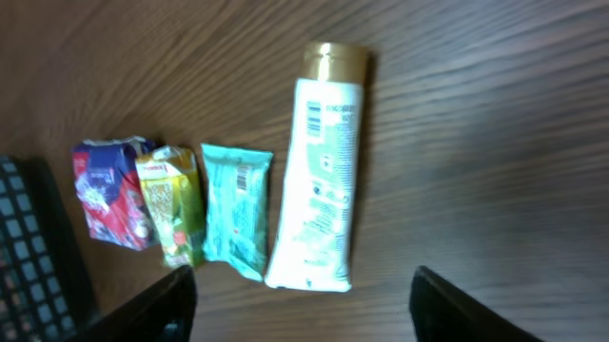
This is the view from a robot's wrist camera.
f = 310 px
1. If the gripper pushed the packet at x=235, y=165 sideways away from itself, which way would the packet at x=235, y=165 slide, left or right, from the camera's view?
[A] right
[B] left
B
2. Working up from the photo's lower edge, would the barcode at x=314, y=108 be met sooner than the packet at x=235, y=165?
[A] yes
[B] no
B
